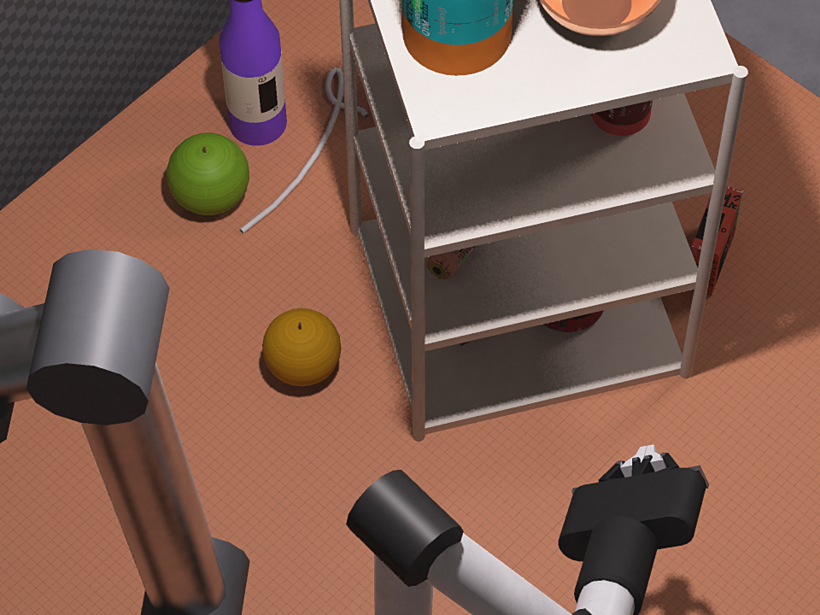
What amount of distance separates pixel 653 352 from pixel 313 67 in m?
0.489

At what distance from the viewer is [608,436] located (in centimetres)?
229.5

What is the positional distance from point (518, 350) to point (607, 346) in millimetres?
86

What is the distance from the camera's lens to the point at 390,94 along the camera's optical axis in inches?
82.91

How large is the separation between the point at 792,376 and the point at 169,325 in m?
0.606

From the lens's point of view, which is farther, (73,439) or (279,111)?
(279,111)

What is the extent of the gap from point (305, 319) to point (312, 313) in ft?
0.039

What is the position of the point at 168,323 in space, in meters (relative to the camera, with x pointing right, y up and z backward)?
(-0.236, -0.015, -2.364)

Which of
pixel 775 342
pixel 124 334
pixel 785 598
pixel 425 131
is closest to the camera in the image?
pixel 124 334

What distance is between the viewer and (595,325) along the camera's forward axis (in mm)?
2345

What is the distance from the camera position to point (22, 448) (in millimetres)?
2292

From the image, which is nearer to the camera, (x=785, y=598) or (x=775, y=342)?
(x=785, y=598)

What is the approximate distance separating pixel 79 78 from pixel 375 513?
105.8 cm

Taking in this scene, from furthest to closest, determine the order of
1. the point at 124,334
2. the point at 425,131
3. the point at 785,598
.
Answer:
the point at 785,598
the point at 425,131
the point at 124,334

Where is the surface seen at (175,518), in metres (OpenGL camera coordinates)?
(-0.176, -0.158, -1.816)

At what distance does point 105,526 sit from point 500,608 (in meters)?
0.588

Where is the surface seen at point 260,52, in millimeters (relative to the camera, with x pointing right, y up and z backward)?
(-145, 248, -2353)

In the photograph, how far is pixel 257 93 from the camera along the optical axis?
94.47 inches

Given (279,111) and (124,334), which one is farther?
(279,111)

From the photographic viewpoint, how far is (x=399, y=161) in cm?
206.8

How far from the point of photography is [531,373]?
231.7 centimetres

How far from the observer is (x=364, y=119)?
2.492 m

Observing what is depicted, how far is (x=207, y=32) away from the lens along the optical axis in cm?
279.6
